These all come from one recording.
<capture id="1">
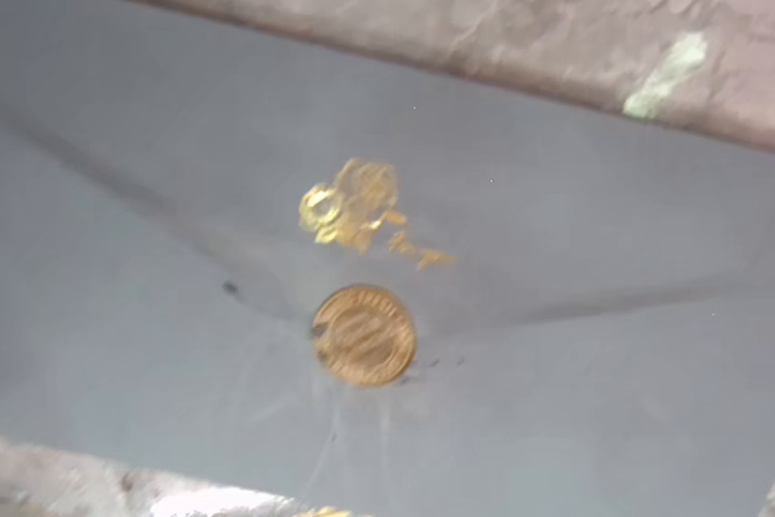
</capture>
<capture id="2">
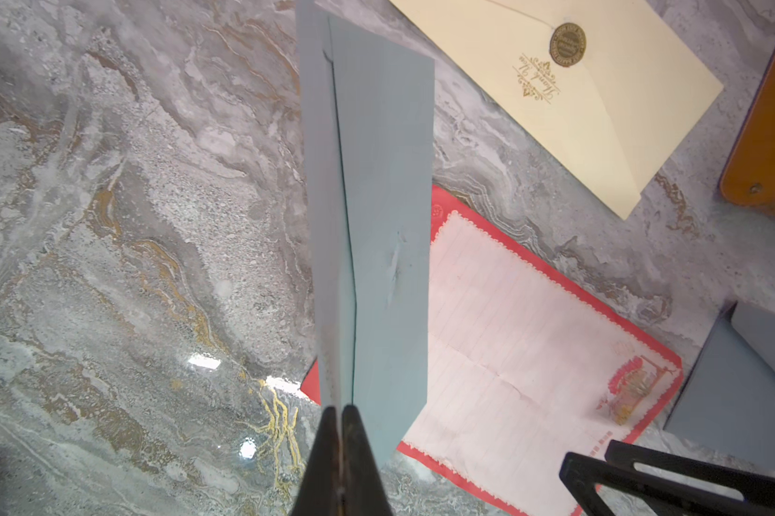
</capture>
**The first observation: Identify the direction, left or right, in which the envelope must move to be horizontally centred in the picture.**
Right

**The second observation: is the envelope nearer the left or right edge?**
Right

